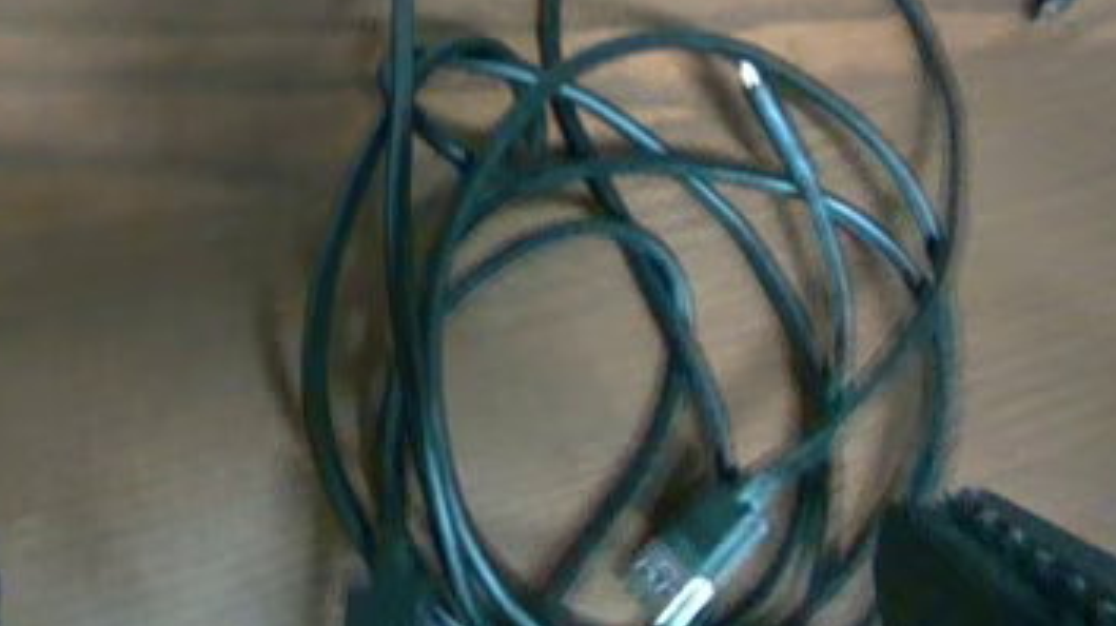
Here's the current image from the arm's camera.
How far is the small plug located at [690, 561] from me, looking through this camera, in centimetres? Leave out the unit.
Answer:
20.2
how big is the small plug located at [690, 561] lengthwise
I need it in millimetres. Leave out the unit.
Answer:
30
